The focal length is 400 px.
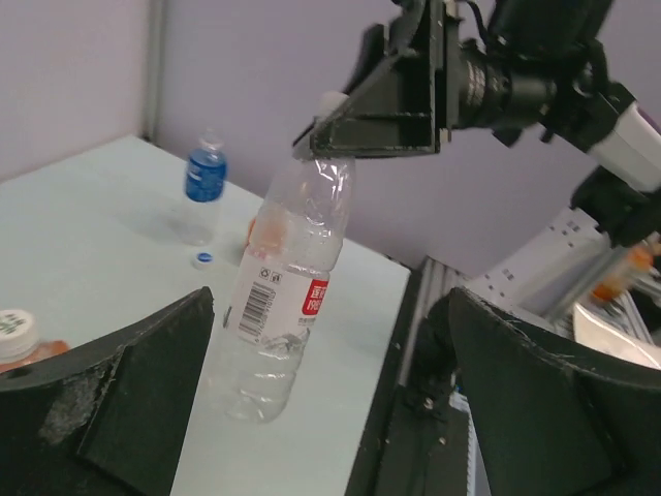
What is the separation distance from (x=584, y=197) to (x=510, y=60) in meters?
0.305

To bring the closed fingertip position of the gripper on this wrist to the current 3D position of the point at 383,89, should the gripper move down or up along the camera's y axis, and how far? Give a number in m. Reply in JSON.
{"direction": "up", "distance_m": 0.123}

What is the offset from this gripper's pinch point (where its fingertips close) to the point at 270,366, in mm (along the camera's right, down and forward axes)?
(-41, 59, 117)

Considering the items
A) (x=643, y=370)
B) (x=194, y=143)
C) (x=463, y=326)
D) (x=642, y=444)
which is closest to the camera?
(x=642, y=444)

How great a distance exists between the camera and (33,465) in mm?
64

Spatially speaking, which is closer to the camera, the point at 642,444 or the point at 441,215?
the point at 642,444

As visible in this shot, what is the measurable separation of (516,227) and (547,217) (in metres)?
0.061

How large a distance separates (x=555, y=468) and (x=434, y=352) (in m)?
0.563

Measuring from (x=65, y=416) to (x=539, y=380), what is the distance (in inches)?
3.57

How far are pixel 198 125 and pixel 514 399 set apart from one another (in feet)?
3.221

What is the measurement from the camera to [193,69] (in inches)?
34.64

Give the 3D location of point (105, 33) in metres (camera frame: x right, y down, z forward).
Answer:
(-0.431, -0.411, 0.754)

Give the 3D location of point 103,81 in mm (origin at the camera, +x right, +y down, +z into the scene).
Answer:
(-462, -340, 800)

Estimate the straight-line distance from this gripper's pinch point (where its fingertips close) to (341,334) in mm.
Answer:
528

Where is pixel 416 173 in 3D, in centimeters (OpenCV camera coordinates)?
(17.2, -16.3, 84.2)

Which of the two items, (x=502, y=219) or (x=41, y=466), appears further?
(x=502, y=219)

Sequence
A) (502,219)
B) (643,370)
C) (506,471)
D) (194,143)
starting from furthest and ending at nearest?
(194,143) → (502,219) → (506,471) → (643,370)

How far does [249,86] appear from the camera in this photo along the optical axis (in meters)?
0.860

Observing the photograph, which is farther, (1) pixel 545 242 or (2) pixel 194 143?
(2) pixel 194 143

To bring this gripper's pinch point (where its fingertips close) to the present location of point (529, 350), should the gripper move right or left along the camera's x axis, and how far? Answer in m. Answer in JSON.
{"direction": "right", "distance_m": 0.045}

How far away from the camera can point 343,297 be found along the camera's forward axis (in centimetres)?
73.6

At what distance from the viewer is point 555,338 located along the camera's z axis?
3.83 inches

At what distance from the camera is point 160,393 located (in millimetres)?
106

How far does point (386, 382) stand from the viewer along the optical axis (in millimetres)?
618

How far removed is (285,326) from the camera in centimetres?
26.1

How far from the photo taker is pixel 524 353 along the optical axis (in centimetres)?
9.1

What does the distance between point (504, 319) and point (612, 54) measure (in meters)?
0.738
